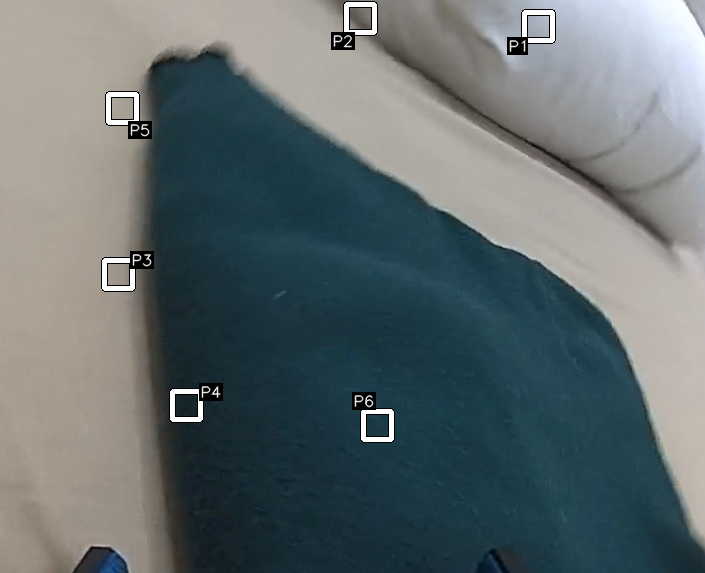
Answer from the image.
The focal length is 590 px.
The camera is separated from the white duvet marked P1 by 38.6cm.
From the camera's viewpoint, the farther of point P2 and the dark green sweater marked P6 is point P2.
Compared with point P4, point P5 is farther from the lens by 6.3cm.
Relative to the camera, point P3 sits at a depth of 15.1cm.
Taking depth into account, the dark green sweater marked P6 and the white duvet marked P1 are 36.4cm apart.
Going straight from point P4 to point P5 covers 12.2cm.
